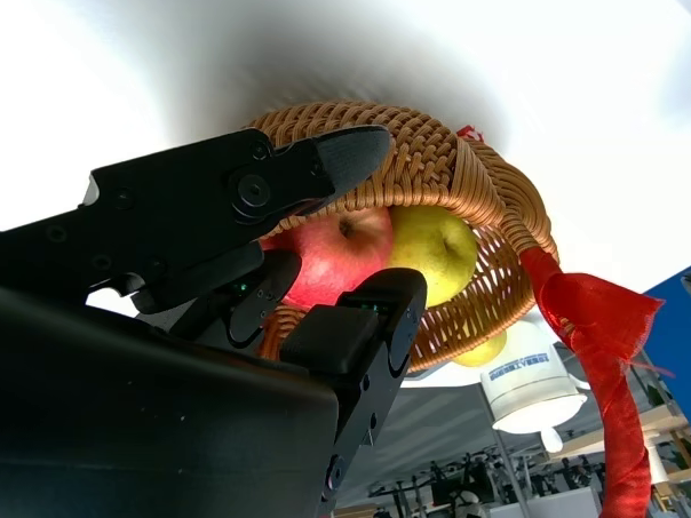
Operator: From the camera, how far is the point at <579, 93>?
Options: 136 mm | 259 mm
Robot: 259 mm
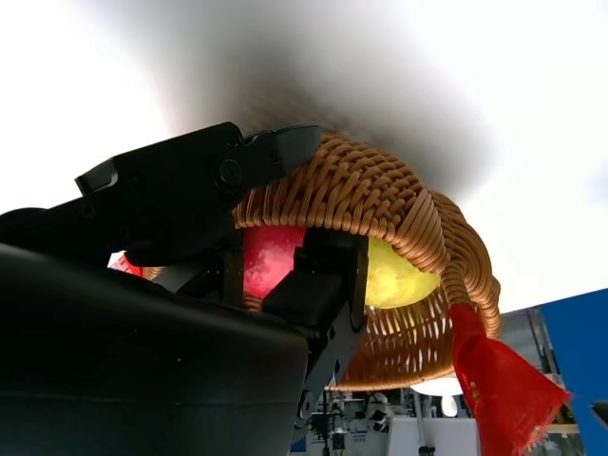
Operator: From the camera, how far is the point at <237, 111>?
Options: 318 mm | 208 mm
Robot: 208 mm
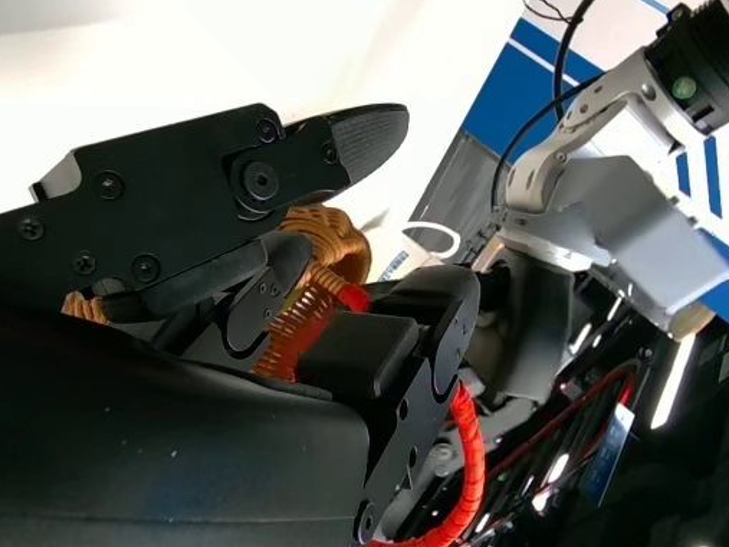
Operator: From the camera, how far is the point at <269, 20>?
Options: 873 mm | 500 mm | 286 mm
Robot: 286 mm
